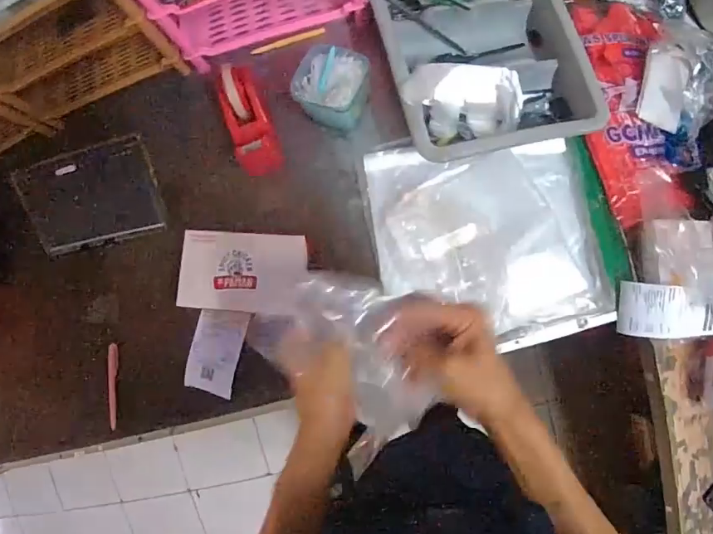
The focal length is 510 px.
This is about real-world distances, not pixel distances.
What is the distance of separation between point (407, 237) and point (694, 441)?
587 mm

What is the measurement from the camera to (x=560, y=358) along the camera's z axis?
140.4 cm

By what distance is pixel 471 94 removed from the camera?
690mm

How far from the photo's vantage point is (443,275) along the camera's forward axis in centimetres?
72.8

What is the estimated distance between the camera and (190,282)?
67.8 cm

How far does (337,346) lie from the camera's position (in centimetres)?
41.6

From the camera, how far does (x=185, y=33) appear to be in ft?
2.573

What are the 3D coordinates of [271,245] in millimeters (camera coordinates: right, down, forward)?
(-114, -29, 680)

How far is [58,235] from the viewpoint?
0.758 metres

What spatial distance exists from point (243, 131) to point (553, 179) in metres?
0.457

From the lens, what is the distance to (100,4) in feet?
2.109

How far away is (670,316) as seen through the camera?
0.630 metres

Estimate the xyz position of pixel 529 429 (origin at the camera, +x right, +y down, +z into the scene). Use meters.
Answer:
(0.139, 0.130, 0.379)

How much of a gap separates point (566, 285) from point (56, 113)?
0.899 meters

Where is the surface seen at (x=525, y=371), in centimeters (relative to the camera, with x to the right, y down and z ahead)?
(49.4, 30.5, 141.8)

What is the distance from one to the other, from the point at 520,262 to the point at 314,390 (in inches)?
13.68

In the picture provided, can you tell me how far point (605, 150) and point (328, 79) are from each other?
42.5 cm

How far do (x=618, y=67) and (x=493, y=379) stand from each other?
0.616 metres
